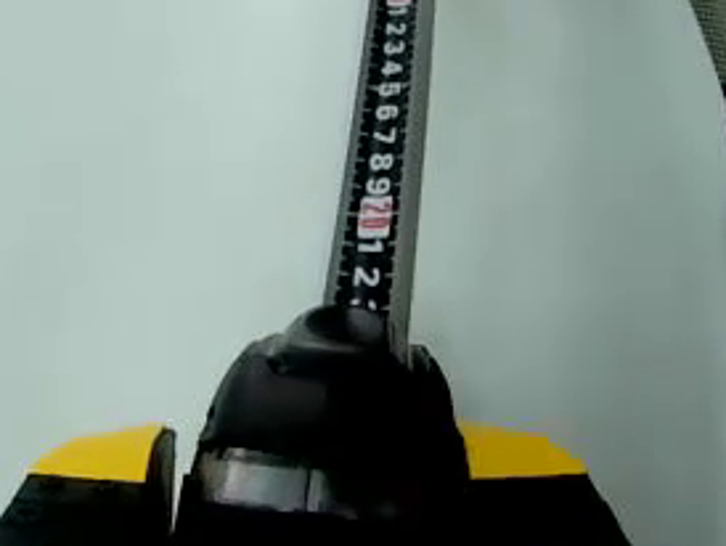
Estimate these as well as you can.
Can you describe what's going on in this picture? A black measuring strip with white numbers and a red 20 stretches over a smooth, pale surface toward the top of the photo. It meets a rounded black object at the bottom, with black and yellow parts on either side. A bit of dark, textured background shows in the top right corner.
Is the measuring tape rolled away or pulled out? The measuring tape is pulled out, with its numbered strip showing.
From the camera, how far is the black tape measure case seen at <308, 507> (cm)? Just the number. 7.8
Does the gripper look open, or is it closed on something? Seemingly closed on something black
